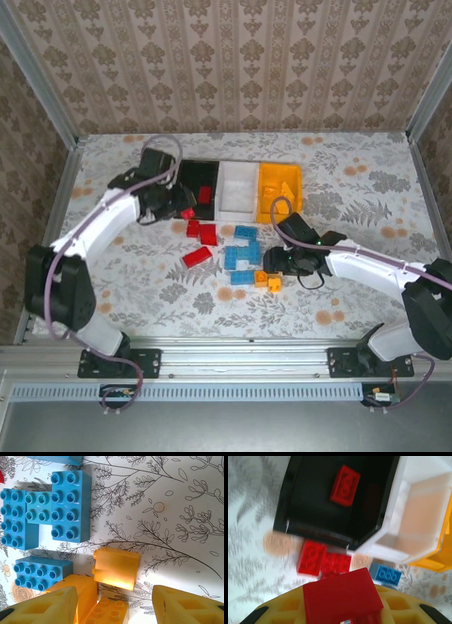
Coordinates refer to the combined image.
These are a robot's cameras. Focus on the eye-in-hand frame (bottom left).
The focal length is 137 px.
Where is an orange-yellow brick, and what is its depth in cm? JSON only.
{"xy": [115, 568], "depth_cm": 12.1}
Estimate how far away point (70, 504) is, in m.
0.12
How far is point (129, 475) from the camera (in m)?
0.12
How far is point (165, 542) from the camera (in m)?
0.12
